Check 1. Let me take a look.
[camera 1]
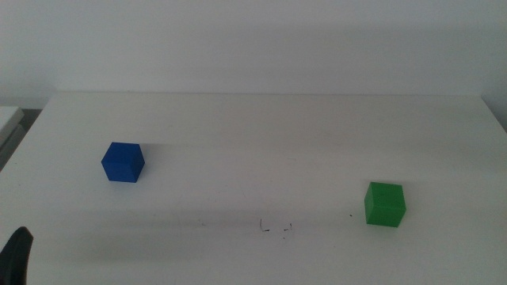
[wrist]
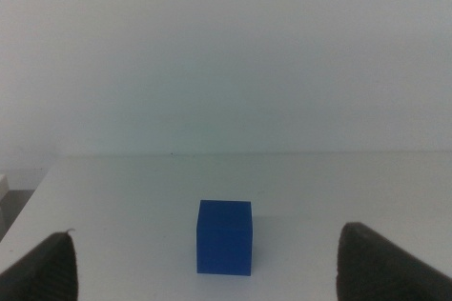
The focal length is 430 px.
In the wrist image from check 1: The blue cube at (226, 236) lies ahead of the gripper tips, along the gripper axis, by 230 mm.
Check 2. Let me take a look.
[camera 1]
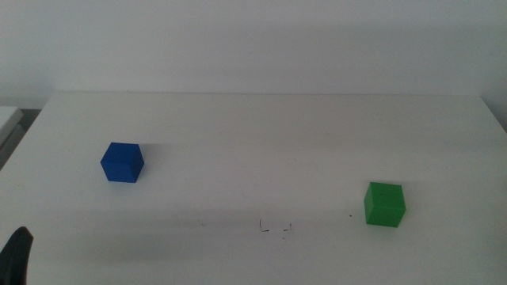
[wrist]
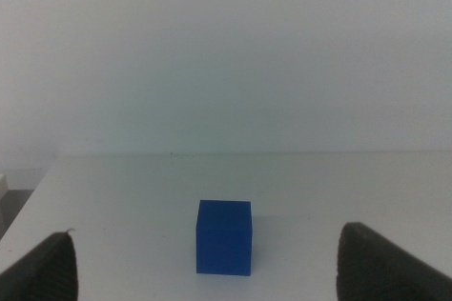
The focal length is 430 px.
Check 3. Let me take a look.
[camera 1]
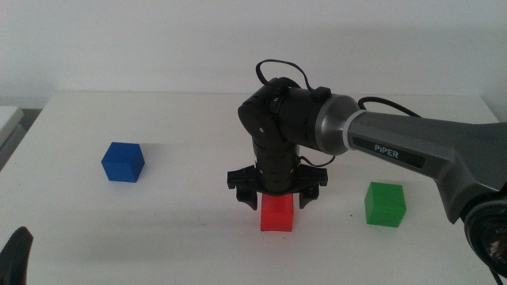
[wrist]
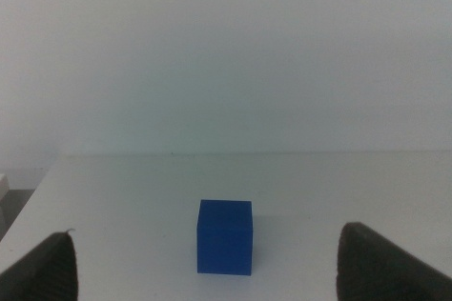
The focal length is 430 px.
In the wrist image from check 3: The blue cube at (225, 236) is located 270 mm from the end effector's fingertips.
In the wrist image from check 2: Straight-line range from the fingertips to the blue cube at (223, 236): 269 mm.
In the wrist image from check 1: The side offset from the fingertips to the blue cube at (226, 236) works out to 27 mm to the right.
